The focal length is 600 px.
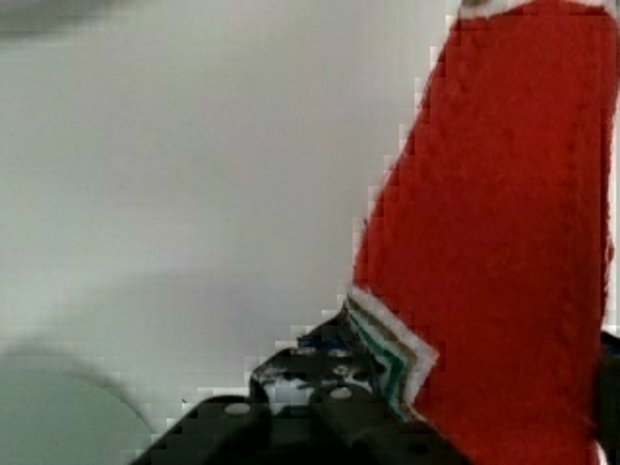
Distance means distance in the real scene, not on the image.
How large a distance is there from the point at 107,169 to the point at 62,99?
1.26 inches

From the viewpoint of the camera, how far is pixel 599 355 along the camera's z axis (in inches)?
5.33

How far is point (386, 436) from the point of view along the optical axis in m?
0.087

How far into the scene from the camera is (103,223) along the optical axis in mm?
238

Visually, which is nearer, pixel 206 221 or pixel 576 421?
pixel 576 421

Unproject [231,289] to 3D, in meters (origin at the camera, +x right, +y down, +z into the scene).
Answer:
(-0.030, 0.022, 0.232)

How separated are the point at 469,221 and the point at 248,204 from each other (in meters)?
0.095

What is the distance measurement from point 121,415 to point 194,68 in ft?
0.443

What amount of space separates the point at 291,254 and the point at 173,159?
0.059 meters

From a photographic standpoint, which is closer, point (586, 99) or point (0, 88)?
point (586, 99)

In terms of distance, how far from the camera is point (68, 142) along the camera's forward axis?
0.238 metres

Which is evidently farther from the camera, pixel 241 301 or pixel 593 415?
pixel 241 301

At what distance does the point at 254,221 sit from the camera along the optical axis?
0.233m

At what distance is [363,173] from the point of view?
0.759 ft

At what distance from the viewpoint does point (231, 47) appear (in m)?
0.232

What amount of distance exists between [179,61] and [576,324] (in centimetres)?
17.0

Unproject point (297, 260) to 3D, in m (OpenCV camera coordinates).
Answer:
(-0.005, 0.011, 0.231)

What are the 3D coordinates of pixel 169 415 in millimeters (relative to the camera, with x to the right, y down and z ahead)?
(-53, 69, 229)

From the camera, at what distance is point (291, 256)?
232 millimetres

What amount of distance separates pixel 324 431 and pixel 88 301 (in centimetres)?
16.1

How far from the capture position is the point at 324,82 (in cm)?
23.1
